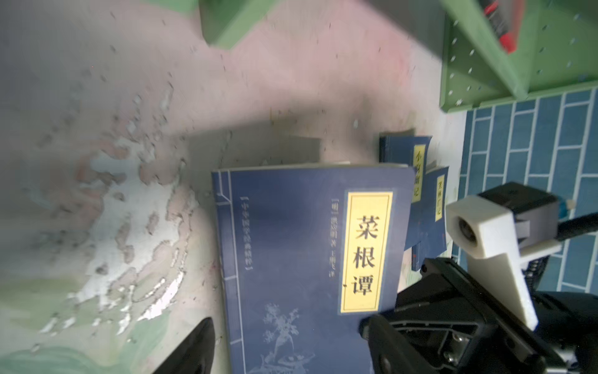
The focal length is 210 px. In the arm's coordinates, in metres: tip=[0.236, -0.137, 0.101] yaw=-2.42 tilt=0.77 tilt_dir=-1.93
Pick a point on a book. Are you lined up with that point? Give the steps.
Book: at (312, 223)
Where the gripper would land if lowered straight down: (232, 279)
Offset right in the image: about 0.040 m
Offset up in the image: about 0.033 m
Image right, in the arm's axes = (cos(yaw), sin(yaw)) = (cos(-2.42), sin(-2.42)) = (-0.751, -0.661)
Image up, in the arm's axes = (-sin(yaw), cos(yaw)) = (0.661, -0.751)
Move = offset right * image right + offset up * image up = 0.040 * (-0.751, -0.661) + 0.033 * (0.661, -0.751) = (-0.008, -0.051) m
Goal = tip + move = (0.236, -0.137) + (-0.008, -0.051) = (0.228, -0.188) m
Distance to move = sqrt((-0.008)^2 + (-0.051)^2) = 0.052 m
Lined up (within 0.02 m)? 0.052 >= 0.02, so no
